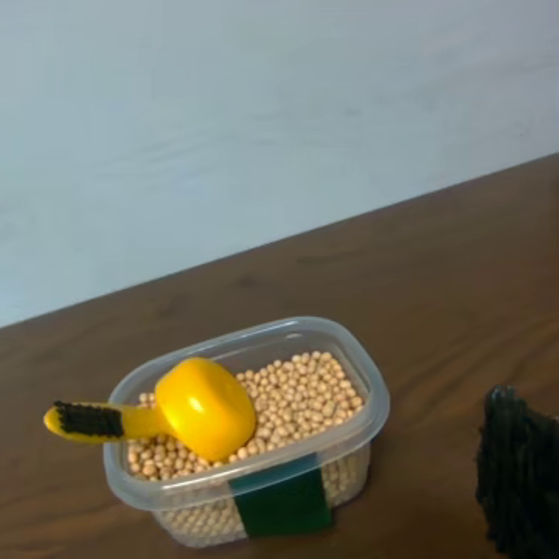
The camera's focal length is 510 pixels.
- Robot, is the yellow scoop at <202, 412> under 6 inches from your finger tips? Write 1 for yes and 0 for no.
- 0
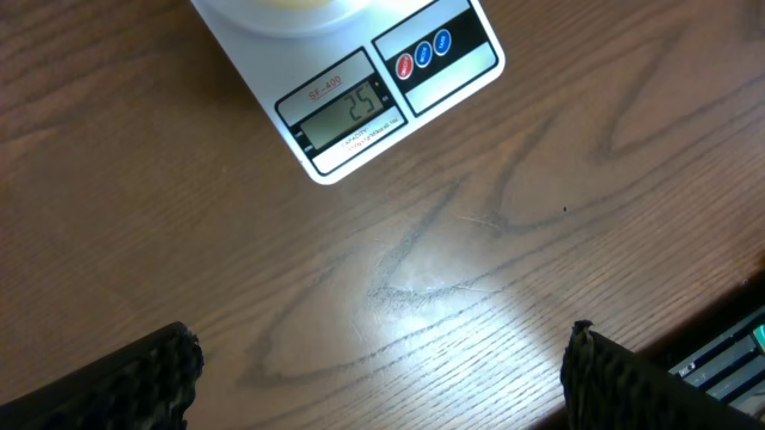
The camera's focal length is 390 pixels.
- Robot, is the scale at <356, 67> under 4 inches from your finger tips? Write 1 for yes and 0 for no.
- 0
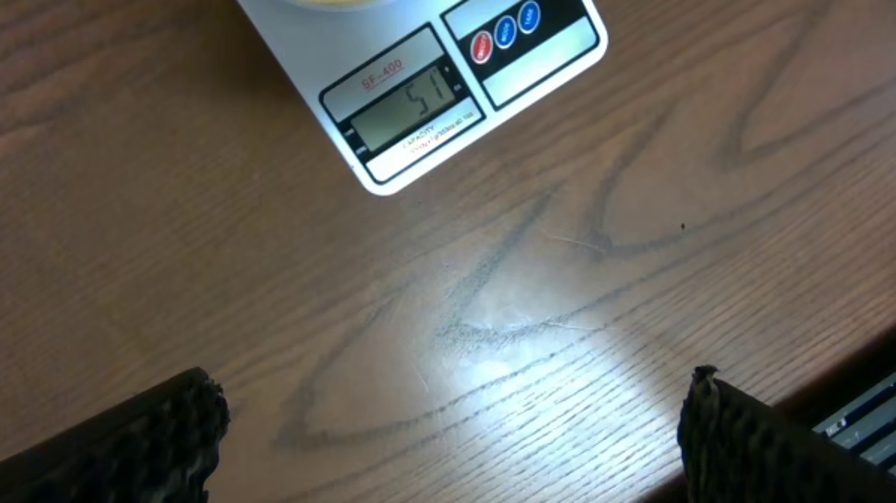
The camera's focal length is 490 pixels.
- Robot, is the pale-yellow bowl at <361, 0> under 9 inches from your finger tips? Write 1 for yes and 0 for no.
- 1
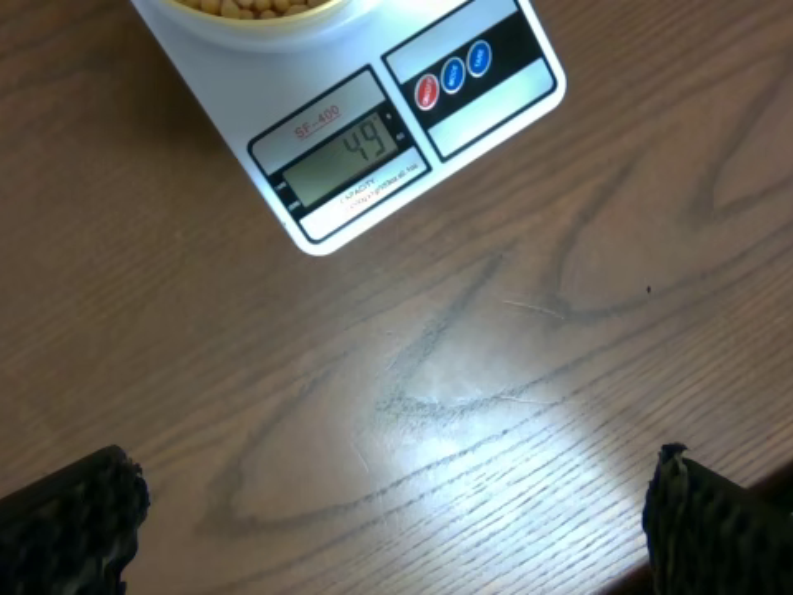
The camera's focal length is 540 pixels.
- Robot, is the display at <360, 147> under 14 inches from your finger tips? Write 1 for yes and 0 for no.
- 1
